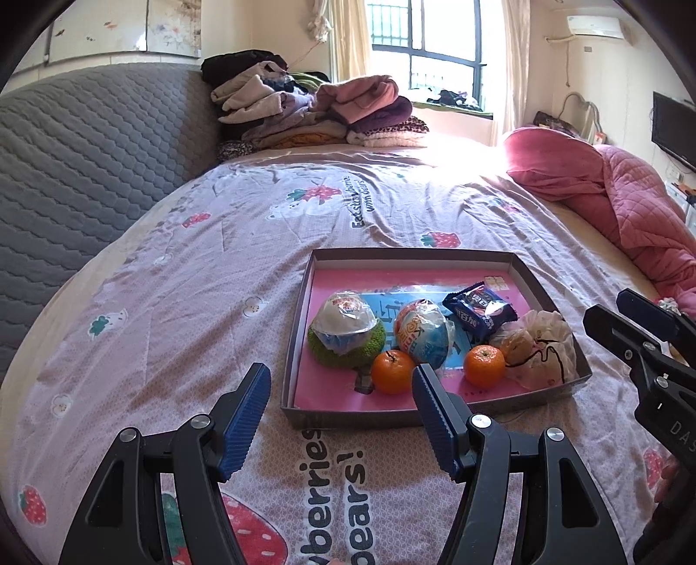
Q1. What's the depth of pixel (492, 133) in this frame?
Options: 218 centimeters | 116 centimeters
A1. 218 centimeters

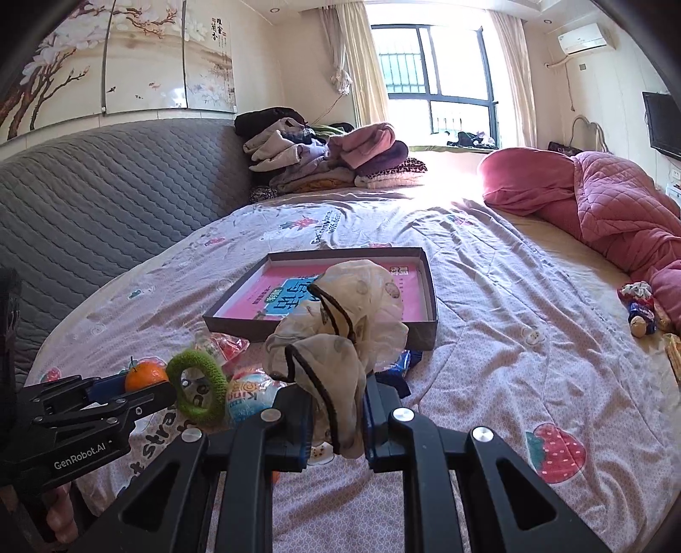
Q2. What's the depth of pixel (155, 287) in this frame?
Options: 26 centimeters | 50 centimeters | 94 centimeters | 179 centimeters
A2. 50 centimeters

